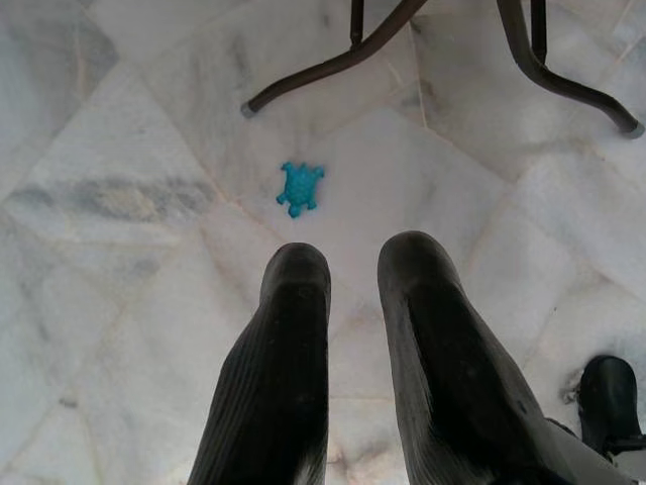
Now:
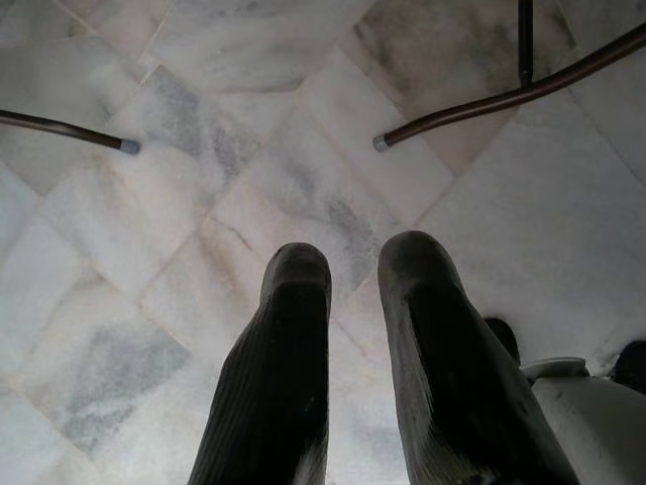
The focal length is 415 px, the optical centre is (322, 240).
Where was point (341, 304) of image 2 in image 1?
hidden
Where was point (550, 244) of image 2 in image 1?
out of view
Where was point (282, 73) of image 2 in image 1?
hidden
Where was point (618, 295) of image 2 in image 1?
out of view
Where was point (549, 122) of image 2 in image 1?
out of view
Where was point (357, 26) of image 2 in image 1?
out of view
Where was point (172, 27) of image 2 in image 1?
out of view
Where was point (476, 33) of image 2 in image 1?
out of view
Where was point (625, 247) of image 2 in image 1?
out of view
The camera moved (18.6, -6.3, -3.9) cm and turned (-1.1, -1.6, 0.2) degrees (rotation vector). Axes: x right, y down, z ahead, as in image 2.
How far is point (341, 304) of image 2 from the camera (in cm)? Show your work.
Same point in image 1: hidden, so can't triangulate
Depth by eye ≈ 68.0 cm
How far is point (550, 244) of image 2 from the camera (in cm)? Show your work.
Same point in image 1: out of view, so can't triangulate
Depth by eye ≈ 65.1 cm
